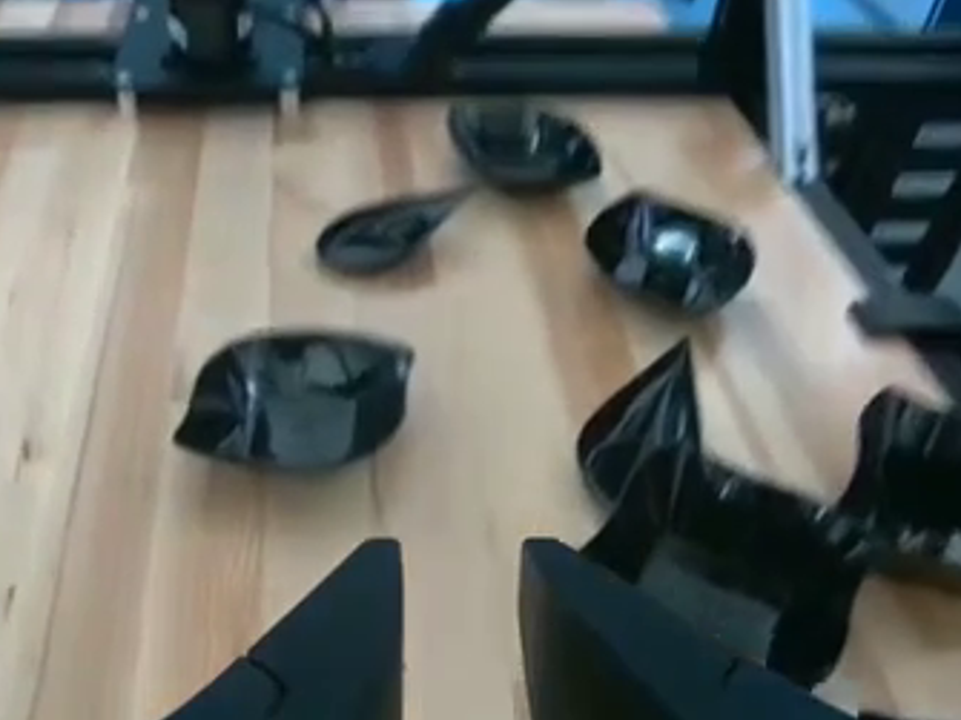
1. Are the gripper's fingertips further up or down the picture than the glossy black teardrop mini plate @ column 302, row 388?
down
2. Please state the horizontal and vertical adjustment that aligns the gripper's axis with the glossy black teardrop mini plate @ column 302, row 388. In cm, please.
left 4.4 centimeters, down 6.2 centimeters
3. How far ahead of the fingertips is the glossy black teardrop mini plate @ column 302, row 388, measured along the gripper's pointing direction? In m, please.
around 0.270 meters
